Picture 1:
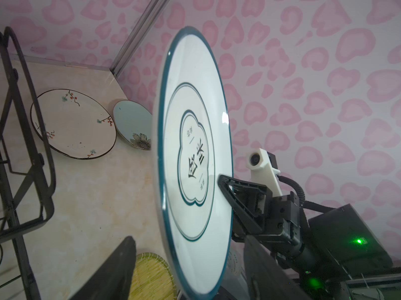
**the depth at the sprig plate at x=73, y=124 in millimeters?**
I'd say 424 mm.

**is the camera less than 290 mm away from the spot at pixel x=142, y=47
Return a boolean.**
False

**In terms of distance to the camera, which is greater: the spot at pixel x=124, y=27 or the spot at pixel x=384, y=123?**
the spot at pixel x=124, y=27

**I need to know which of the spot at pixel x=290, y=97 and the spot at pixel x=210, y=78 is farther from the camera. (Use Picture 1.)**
The more distant is the spot at pixel x=290, y=97.

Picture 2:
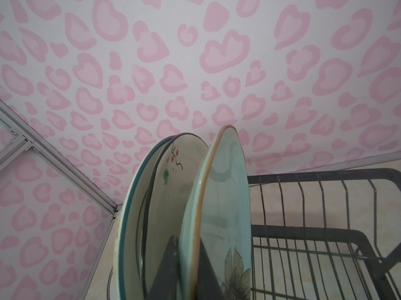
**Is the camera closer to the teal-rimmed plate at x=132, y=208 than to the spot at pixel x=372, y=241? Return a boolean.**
True

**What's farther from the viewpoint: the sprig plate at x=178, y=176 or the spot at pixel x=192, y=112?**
The spot at pixel x=192, y=112 is farther.

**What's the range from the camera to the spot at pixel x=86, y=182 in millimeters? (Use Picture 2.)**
605 mm.

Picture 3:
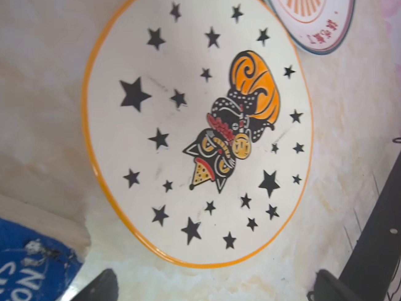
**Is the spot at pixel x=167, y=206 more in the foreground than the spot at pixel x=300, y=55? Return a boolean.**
True

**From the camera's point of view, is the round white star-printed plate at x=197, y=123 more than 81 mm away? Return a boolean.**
True

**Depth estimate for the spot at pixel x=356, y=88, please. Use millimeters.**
Roughly 333 mm.

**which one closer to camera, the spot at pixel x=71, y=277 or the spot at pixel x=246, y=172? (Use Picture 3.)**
The spot at pixel x=71, y=277, by the look of it.

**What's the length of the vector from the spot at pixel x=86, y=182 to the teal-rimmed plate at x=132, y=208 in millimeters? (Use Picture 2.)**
Straight line: 629 mm.

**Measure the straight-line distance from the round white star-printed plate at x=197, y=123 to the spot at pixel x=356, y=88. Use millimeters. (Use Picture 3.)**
I'd say 315 mm.

